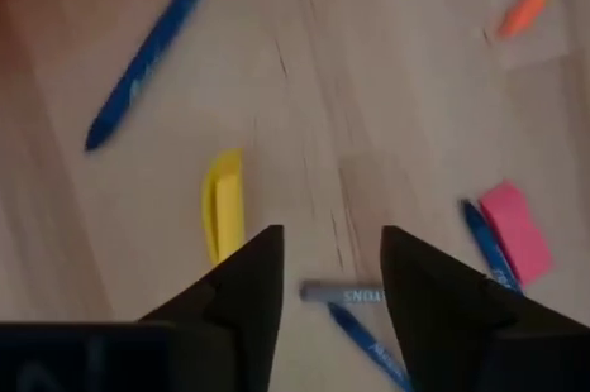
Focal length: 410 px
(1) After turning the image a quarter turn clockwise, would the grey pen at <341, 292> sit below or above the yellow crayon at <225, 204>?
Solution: below
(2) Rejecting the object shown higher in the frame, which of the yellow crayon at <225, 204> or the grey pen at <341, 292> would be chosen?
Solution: the grey pen
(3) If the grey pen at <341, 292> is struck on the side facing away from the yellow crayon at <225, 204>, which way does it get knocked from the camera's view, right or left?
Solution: left
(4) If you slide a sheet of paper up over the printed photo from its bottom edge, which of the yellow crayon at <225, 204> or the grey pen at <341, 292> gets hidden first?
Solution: the grey pen
